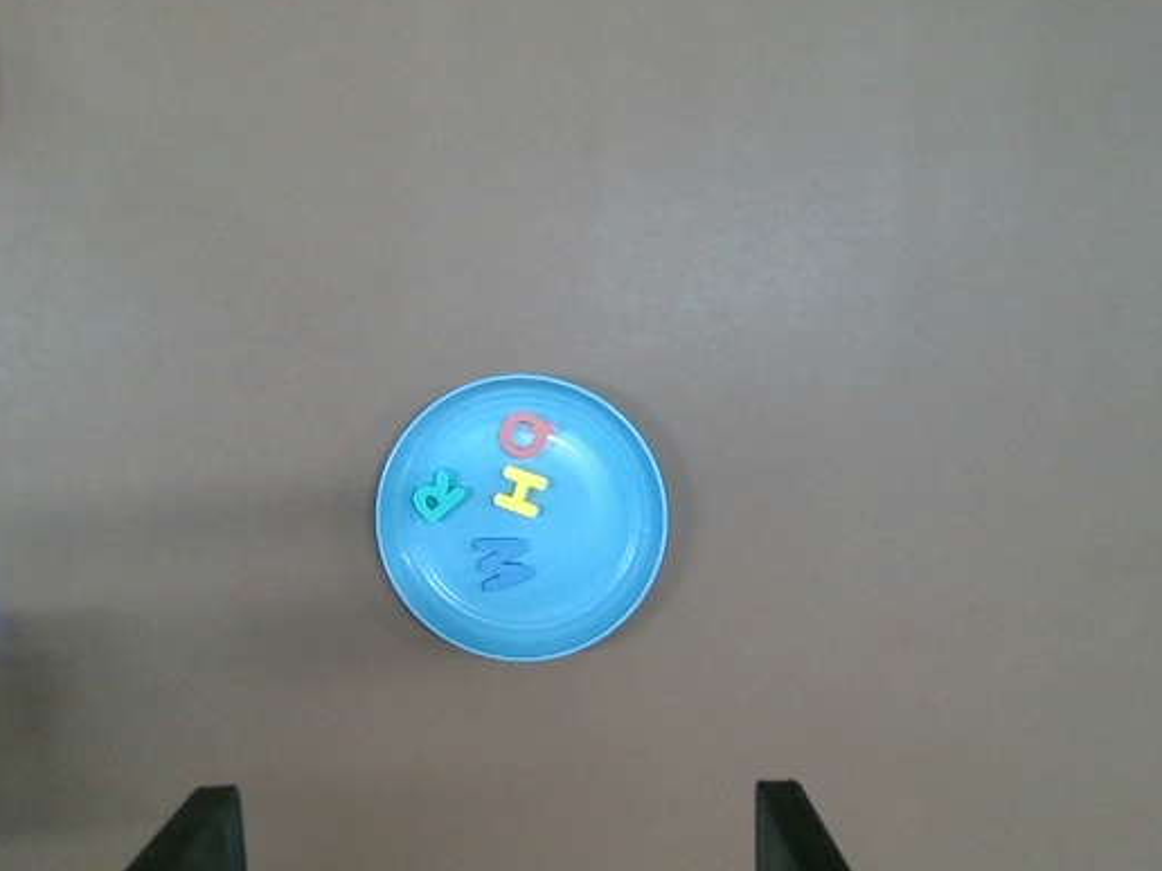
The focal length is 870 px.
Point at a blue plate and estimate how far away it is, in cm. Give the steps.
Location: (600, 588)
Edge pixels: (374, 517), (667, 517)
Size in the image = 667 - 374 = 293 px
Actual size: about 19.9 cm
Distance = focal length * actual size / size in the image = 870 * 19.9 / 293 = 59.1 cm
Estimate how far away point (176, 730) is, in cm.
64.2
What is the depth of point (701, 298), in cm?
59.0
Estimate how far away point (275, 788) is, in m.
0.65
